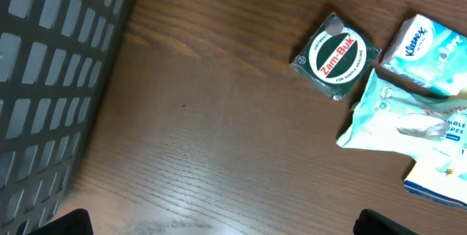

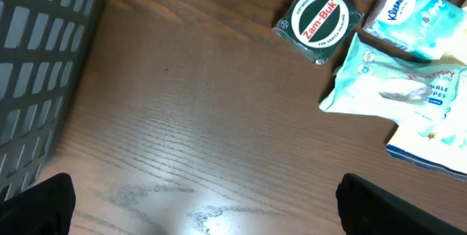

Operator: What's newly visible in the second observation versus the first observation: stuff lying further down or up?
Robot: Down.
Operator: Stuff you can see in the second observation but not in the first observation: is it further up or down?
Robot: Down.
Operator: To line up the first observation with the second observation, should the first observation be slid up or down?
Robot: Up.
